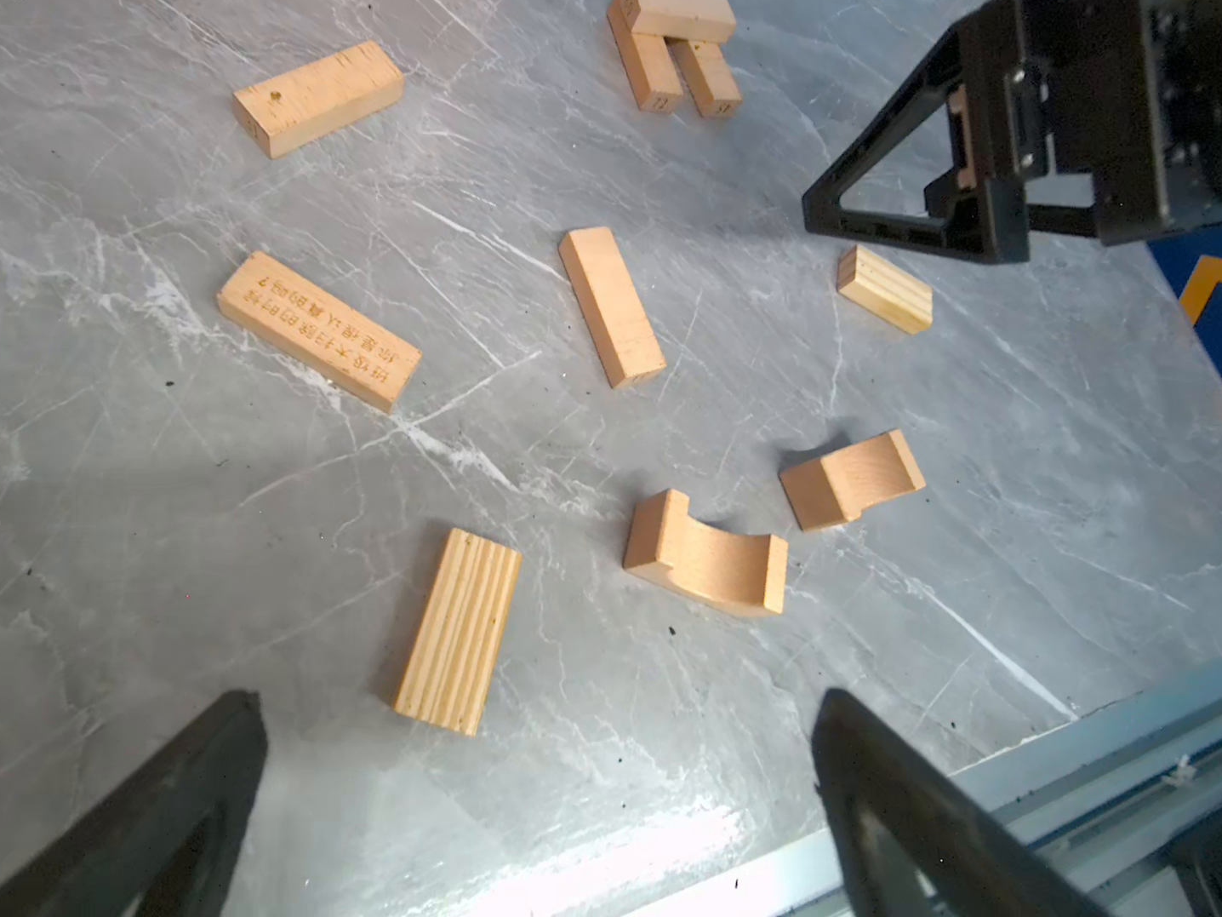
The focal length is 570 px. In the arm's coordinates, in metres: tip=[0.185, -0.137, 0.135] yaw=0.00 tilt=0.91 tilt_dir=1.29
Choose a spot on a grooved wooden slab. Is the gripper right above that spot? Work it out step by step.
Grooved wooden slab: pixel (465, 616)
Where the gripper would land: (419, 690)
Offset right in the picture ~ 0.015 m
Offset up in the picture ~ 0.022 m
Picture right, in the arm's axes = (cos(yaw), sin(yaw)) = (cos(0.00), sin(0.00)) = (1.000, 0.000)
Picture up, in the arm's axes = (-sin(yaw), cos(yaw)) = (0.000, 1.000)
Move = offset right * picture right + offset up * picture up = 0.015 * (1.000, 0.000) + 0.022 * (0.000, 1.000) = (0.015, 0.022) m
New position = tip + move = (0.185, -0.137) + (0.015, 0.022) = (0.200, -0.115) m
Length of the move = sqrt(0.015**2 + 0.022**2) = 0.027 m
Lined up (within 0.02 m)? 0.027 >= 0.02, so no
